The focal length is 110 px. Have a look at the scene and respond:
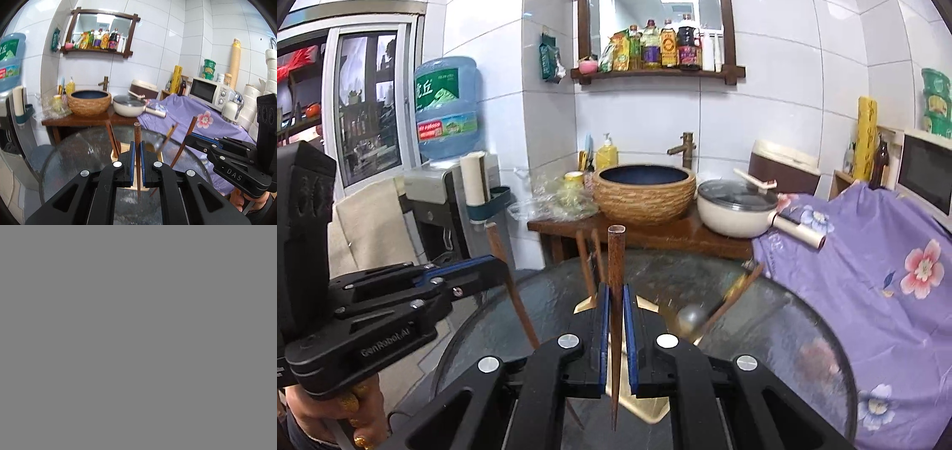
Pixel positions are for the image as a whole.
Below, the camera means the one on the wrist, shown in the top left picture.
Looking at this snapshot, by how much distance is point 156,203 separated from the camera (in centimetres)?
27.2

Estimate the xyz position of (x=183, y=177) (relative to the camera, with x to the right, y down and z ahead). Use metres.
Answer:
(0.034, 0.047, 0.066)

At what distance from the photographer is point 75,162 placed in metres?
0.372

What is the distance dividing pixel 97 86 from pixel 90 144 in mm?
758

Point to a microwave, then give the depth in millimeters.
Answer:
(207, 92), 855 millimeters

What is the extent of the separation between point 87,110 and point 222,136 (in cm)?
102.4

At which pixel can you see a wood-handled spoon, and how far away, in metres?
(166, 140), 0.314 metres

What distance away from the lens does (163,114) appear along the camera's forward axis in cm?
85.2

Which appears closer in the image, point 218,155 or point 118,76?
point 218,155

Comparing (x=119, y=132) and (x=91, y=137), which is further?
(x=119, y=132)

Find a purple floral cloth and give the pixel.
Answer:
(190, 117)

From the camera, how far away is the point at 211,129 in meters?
0.712

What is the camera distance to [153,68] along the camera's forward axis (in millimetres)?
1216

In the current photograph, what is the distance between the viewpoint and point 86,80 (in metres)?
0.987

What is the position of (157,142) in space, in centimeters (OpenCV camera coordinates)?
(11.5, 15.9, 63.0)

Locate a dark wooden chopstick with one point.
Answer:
(137, 131)

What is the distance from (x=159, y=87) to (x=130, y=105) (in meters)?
0.714

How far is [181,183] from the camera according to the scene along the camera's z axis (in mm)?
62

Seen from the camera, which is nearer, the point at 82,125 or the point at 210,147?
the point at 210,147

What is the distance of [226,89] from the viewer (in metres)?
0.663

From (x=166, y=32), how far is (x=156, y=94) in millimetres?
887

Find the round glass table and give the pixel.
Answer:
(78, 155)

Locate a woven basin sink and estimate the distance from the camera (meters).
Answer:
(89, 102), 0.685 meters
